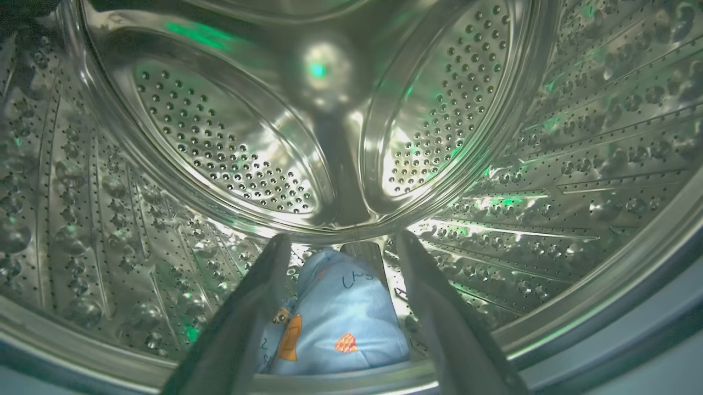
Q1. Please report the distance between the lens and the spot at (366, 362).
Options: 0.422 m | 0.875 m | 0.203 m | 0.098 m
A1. 0.203 m

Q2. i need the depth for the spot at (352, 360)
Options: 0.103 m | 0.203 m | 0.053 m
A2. 0.203 m

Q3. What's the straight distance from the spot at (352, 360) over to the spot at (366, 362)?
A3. 0.011 m

